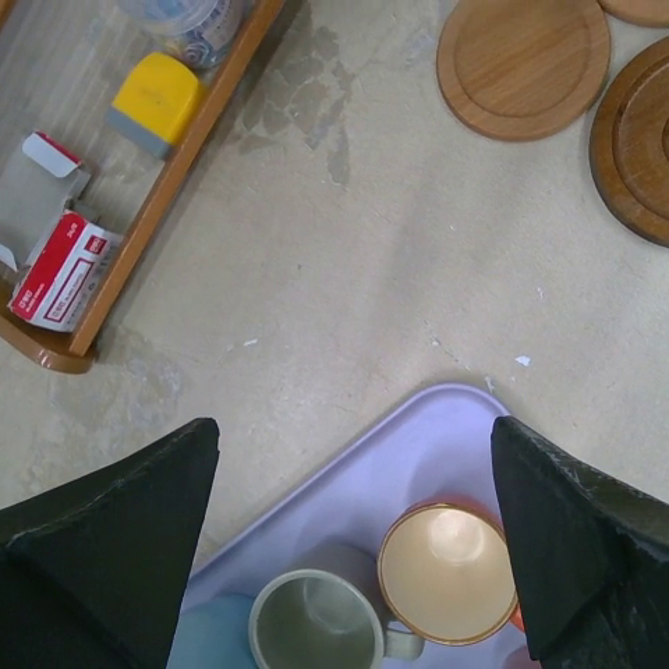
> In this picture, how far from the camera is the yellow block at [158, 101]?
30.6 cm.
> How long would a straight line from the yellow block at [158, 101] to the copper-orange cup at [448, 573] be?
30.2 cm.
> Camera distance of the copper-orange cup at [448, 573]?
27.2 cm.
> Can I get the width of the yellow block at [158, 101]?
4.5 cm.
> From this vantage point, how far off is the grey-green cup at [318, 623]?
30.1 cm.
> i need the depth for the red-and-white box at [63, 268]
30.2 cm.
